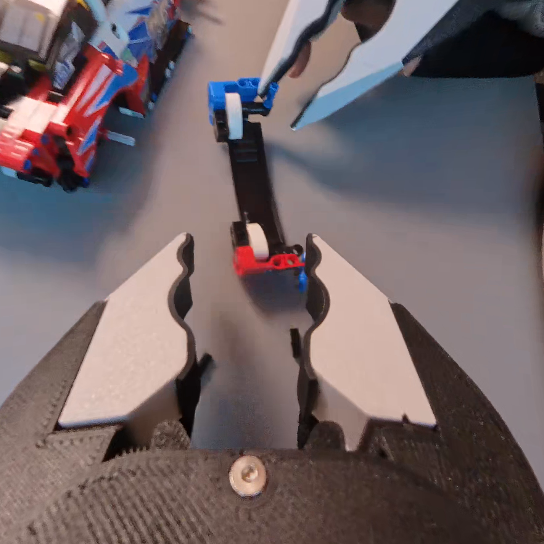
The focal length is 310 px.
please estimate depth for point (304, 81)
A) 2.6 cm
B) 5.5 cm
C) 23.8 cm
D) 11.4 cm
C) 23.8 cm
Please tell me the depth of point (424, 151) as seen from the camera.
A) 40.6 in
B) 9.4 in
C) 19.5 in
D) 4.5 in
B) 9.4 in
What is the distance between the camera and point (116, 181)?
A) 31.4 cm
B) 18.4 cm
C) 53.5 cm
B) 18.4 cm
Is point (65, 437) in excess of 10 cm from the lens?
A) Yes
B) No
B) No
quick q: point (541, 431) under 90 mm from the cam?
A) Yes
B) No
B) No
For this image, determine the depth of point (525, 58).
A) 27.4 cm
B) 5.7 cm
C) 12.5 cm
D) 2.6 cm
A) 27.4 cm
